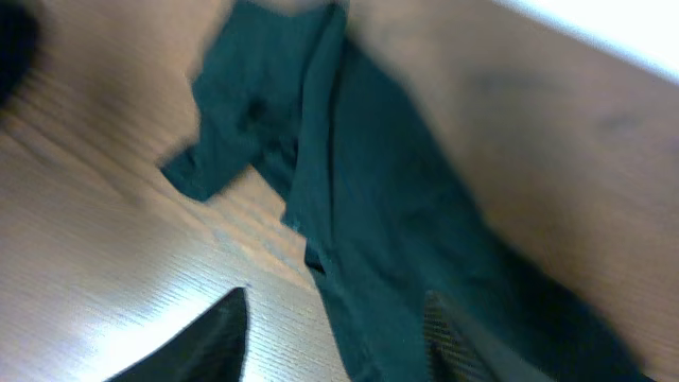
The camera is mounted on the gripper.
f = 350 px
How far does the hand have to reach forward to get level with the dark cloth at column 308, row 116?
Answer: 23.5 cm.
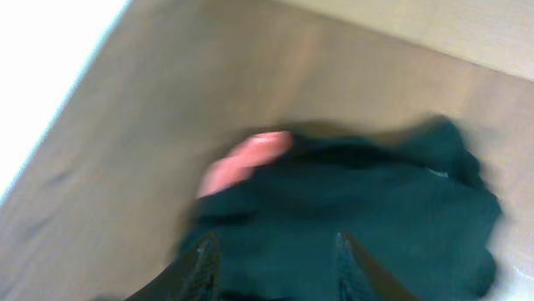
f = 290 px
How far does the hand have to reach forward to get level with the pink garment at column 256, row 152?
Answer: 24.7 cm.
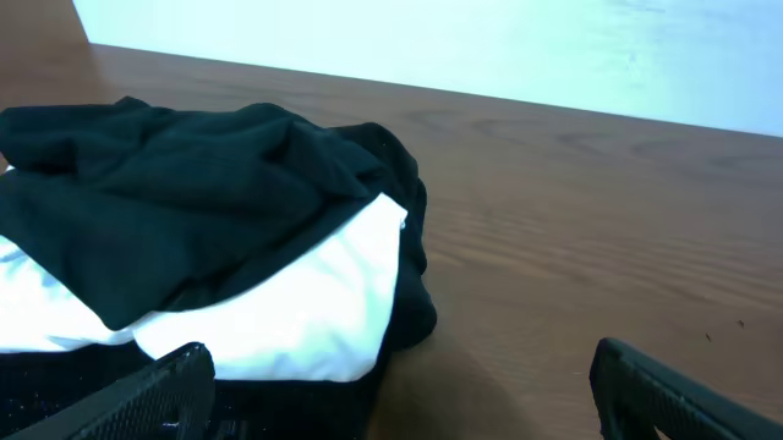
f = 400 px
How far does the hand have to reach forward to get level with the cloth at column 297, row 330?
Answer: 6.2 cm.
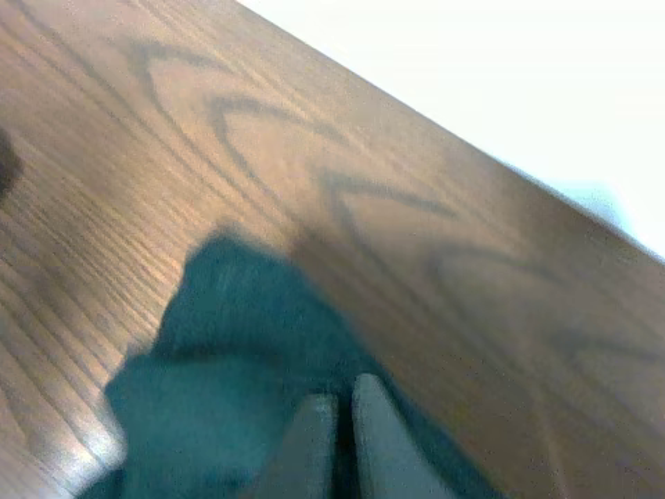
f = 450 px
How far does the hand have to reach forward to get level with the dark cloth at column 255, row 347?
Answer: 16.4 cm.
